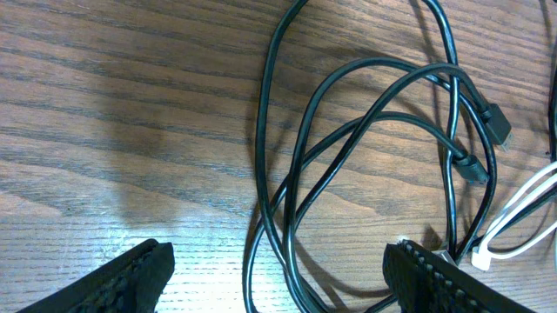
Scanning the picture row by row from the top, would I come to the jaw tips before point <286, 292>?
Yes.

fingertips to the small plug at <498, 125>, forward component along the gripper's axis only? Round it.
Measured along the approach axis, the fingertips are short of the small plug at <498, 125> by 10 cm.

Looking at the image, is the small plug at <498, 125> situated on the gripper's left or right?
Relative to my fingers, the small plug at <498, 125> is on my right.

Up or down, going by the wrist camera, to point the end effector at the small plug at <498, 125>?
For pointing at the small plug at <498, 125>, the required shift in the wrist image is up.

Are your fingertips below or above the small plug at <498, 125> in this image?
In the image, the fingertips are below the small plug at <498, 125>.

